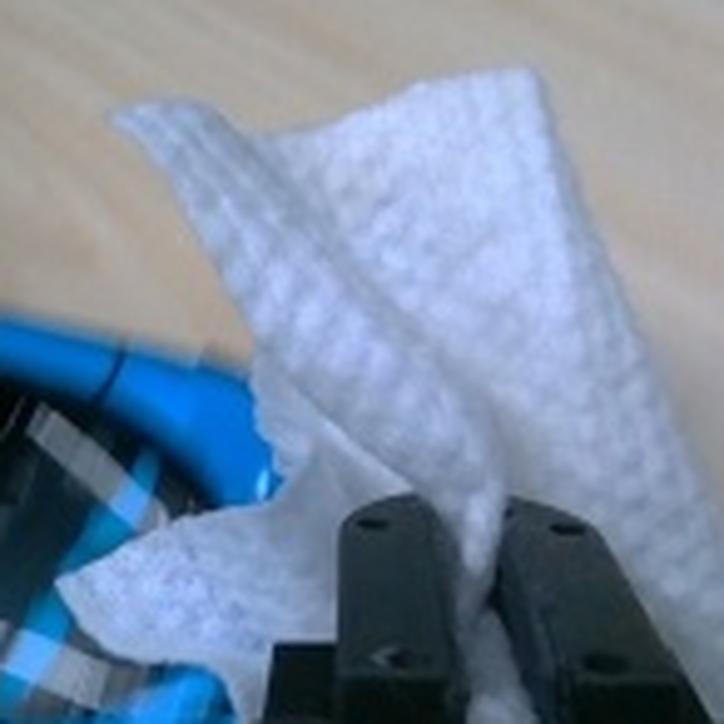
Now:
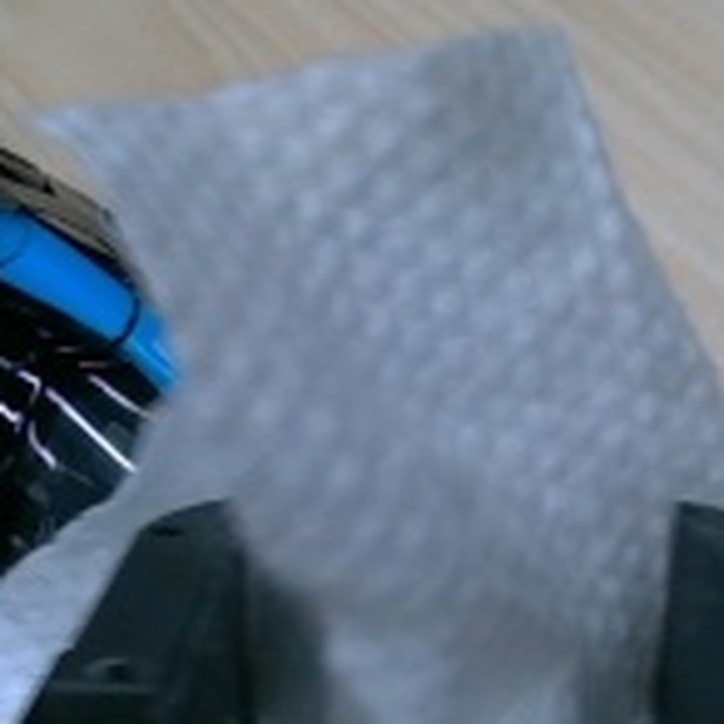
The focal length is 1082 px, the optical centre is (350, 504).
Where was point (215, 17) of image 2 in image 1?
out of view
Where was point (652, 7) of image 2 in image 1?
[411, 54]
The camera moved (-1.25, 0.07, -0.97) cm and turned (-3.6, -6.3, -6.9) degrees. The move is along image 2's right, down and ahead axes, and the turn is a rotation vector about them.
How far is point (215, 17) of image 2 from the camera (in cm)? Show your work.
Match in image 1: out of view, so can't triangulate
Depth by eye ≈ 22.9 cm
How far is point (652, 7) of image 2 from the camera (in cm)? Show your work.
Match in image 1: (411, 54)
Lens distortion: small
Without the rotation = (411, 54) rotated by (3.6, 6.3, 6.9) degrees = (595, -17)
Parallax in x = 595 - 652 = -57 px
Pixels from centre = 595 - 350 = 245 px
Depth = (focal length * move right - pixels from centre * move ahead) / parallax = (1082 * (-1.25) - 245 * (-0.97)) / (-57) = (-1352.5 - (-237.65)) / (-57) = -1114.85 / (-57) = 19.6 cm
